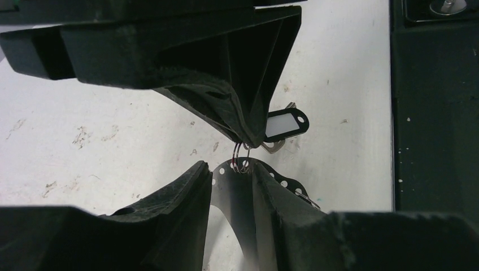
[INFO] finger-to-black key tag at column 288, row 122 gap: 5.4 cm
